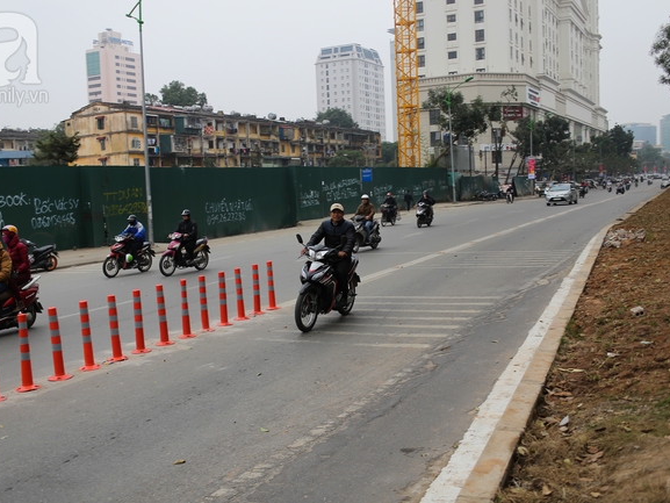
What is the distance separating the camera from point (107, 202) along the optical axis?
25.1 meters

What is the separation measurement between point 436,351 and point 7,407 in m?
4.42

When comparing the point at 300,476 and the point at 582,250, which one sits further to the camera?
the point at 582,250

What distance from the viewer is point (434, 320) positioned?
10.0 meters

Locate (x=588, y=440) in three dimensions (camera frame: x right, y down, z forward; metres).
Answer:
(1.71, 1.28, 4.90)

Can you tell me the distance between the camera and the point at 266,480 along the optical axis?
15.1 feet

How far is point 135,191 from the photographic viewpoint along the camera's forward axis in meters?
26.3

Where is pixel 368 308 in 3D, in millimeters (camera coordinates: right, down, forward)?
(520, 879, 11179)

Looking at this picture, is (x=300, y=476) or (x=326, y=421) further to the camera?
(x=326, y=421)

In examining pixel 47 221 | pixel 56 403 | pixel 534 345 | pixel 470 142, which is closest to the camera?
pixel 56 403

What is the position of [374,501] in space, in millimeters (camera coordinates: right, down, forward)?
(232, 1466, 4249)

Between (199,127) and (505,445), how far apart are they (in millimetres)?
74736

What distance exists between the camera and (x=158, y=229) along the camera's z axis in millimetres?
27234

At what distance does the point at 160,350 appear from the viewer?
8.58 metres

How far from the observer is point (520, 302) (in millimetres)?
11215

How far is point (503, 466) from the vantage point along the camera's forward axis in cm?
444

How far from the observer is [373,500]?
4265 mm

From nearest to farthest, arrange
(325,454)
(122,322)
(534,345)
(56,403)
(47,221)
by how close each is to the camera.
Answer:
(325,454), (56,403), (534,345), (122,322), (47,221)

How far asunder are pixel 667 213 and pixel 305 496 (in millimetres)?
25544

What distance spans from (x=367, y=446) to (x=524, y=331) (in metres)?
4.37

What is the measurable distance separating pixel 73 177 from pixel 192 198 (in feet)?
18.2

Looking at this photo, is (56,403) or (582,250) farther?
(582,250)

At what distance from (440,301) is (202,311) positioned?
12.9ft
